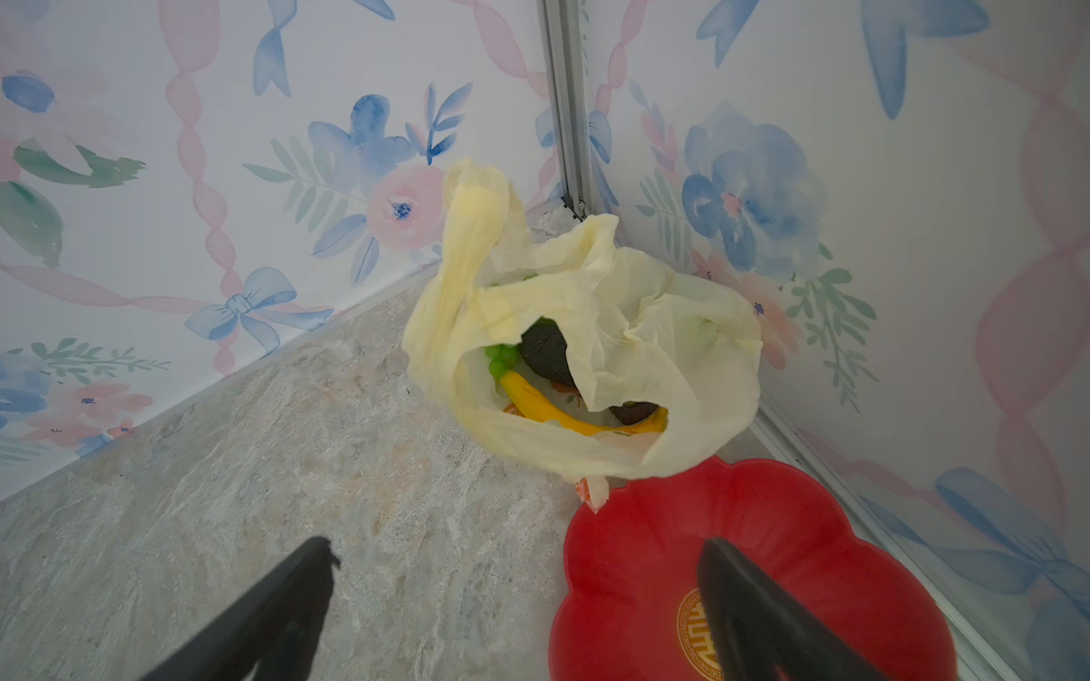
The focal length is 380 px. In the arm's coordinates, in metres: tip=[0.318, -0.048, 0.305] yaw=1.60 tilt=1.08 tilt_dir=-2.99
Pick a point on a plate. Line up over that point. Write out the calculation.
Plate: pixel (767, 532)
Where the gripper would land: (597, 606)
Offset right in the picture ~ 0.144 m
Offset up in the picture ~ 0.049 m
Picture right, in the arm's axes = (cos(yaw), sin(yaw)) = (cos(1.60), sin(1.60)) = (-0.029, 1.000)
Picture up, in the arm's axes = (-sin(yaw), cos(yaw)) = (-1.000, -0.029)
Move = offset right * picture right + offset up * picture up = 0.144 * (-0.029, 1.000) + 0.049 * (-1.000, -0.029) = (-0.053, 0.143) m
New position = tip + move = (0.318, -0.048) + (-0.053, 0.143) = (0.265, 0.095) m
Length of the move = sqrt((-0.053)**2 + 0.143**2) = 0.153 m
Already lined up (within 0.02 m)? 0.153 >= 0.02, so no
